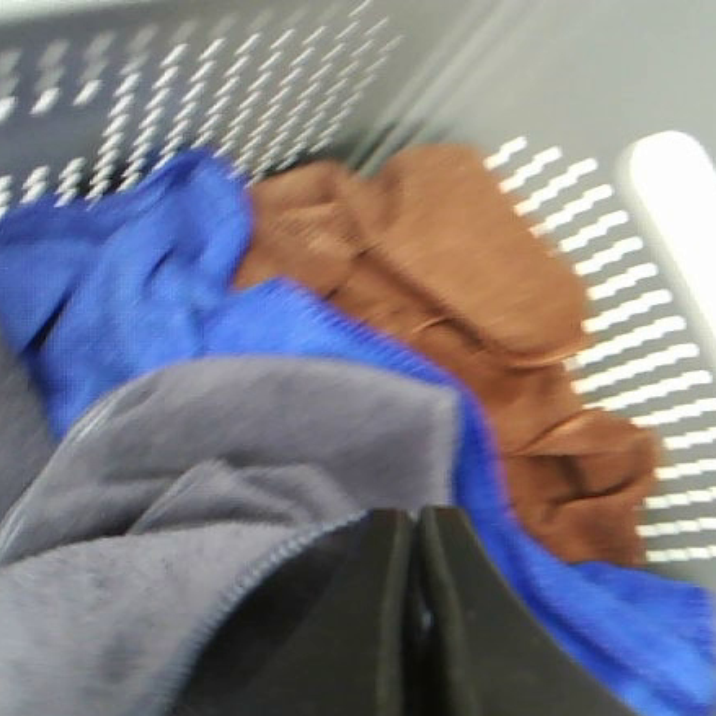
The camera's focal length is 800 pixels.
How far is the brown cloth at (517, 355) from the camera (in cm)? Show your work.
Physical span ≈ 17.1 cm
Opposite edges: (296, 168), (653, 470)
Span in the image = √((653 - 296)² + (470 - 168)²) = 468 px
Distance from the camera = focal length × physical span / span in the image = 800 × 17.1 / 468 = 29.2 cm
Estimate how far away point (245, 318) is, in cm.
25.4
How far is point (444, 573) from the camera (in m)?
0.096
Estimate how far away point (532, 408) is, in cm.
30.4
